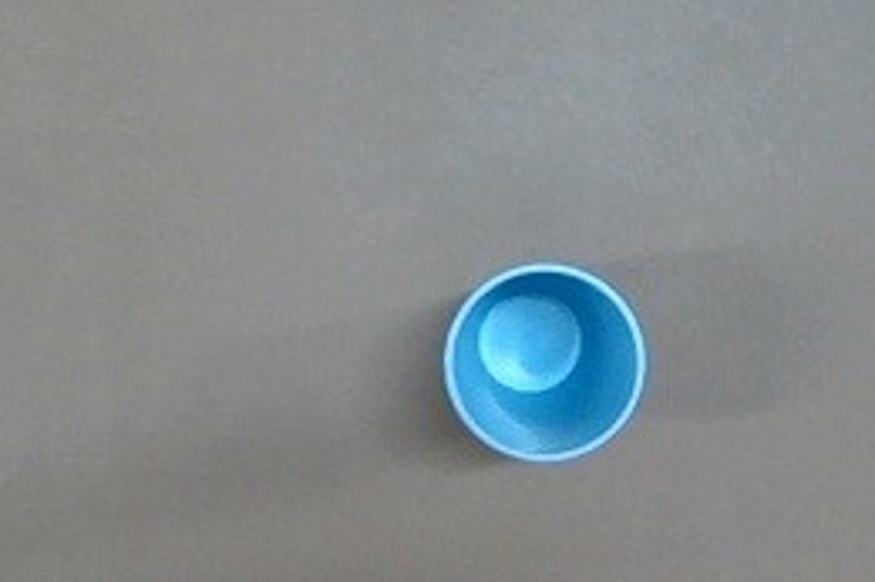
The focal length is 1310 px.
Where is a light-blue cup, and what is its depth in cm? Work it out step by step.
Position in the image: (546, 351)
Opposite edges: (445, 361), (644, 361)
Span in the image = 644 - 445 = 199 px
Physical span ≈ 9.3 cm
Distance from the camera = focal length · physical span / span in the image = 1310 · 9.3 / 199 = 61.2 cm
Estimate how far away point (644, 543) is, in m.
0.634
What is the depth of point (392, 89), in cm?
60.9
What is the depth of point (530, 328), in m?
0.613
